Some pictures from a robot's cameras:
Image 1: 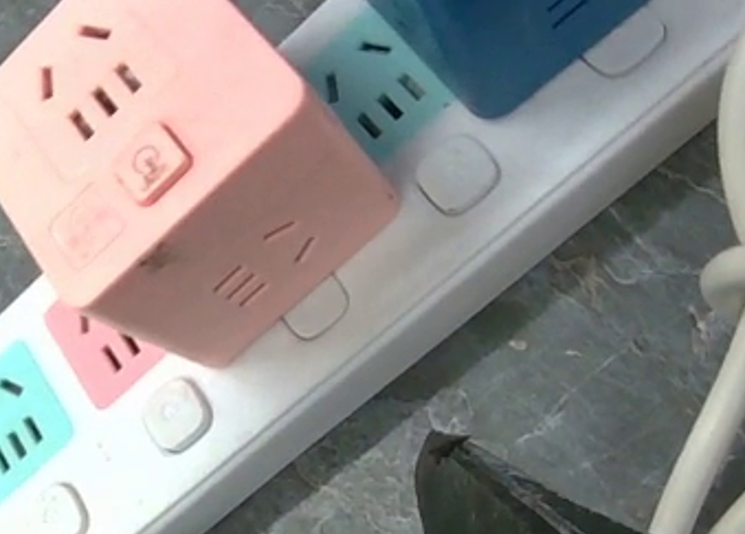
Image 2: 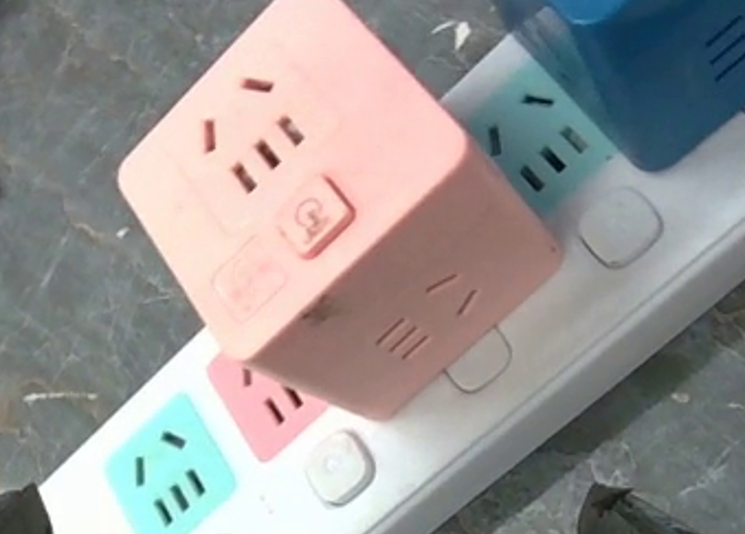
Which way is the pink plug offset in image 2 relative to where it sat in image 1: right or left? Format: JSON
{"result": "right"}

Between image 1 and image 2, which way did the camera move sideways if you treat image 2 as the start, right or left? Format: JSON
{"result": "right"}

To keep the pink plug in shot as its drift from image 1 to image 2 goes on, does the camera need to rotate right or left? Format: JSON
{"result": "right"}

